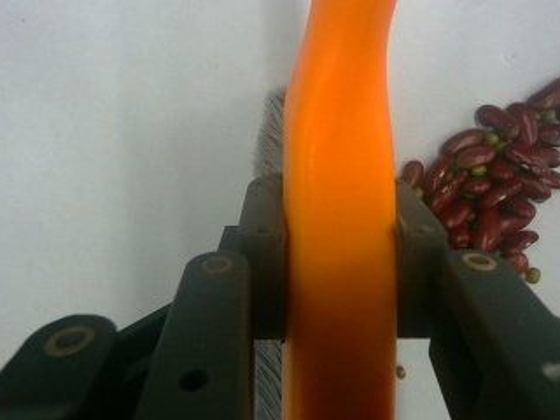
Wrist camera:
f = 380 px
Query: For this image, is the point at (140, 315) less than 3 inches away from the camera?
A) No B) Yes
Result: A
Query: Need depth of the point at (317, 284) from the camera.
A) 3.0 inches B) 6.0 inches
Result: A
Query: Which is closer to where the photo was taken from, the point at (2, 293) or the point at (350, 401)?
A) the point at (2, 293) B) the point at (350, 401)
Result: B
